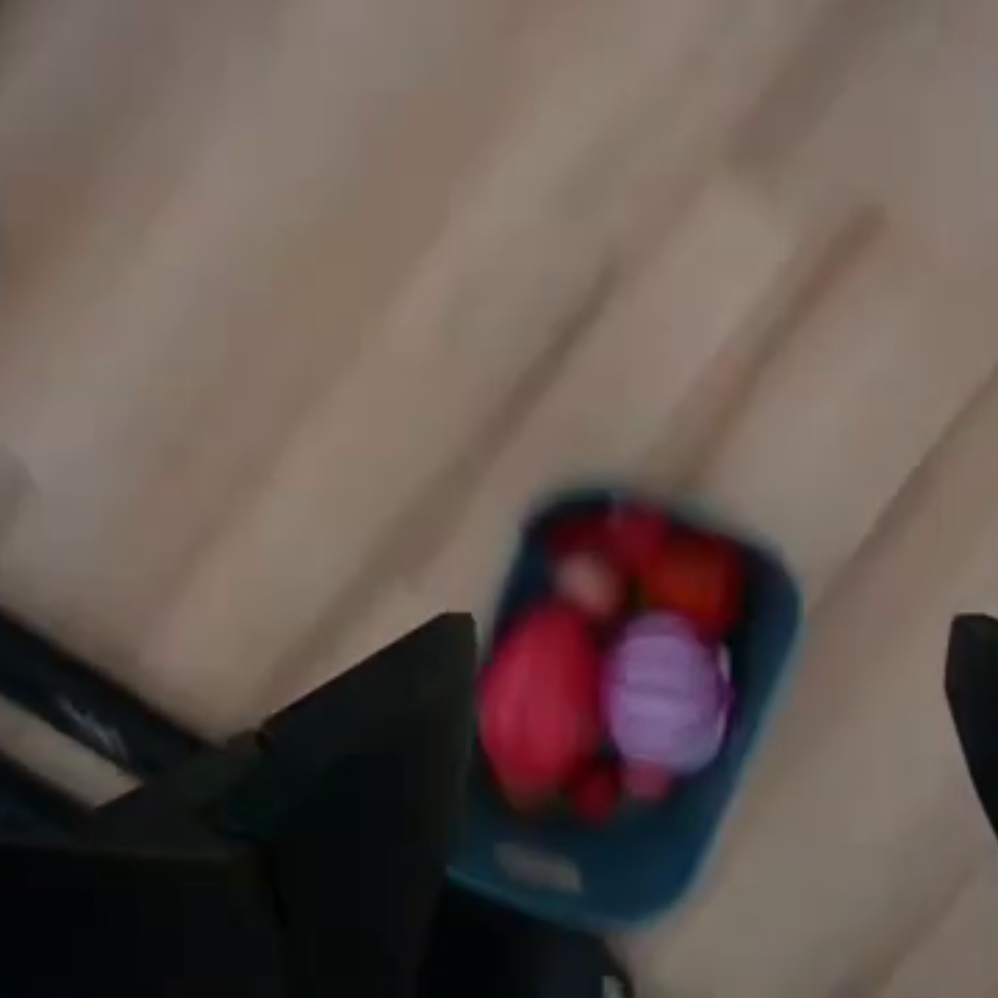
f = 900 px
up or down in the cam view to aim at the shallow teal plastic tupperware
Down
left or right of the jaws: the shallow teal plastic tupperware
Left
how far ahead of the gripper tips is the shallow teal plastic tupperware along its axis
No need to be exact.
179 mm
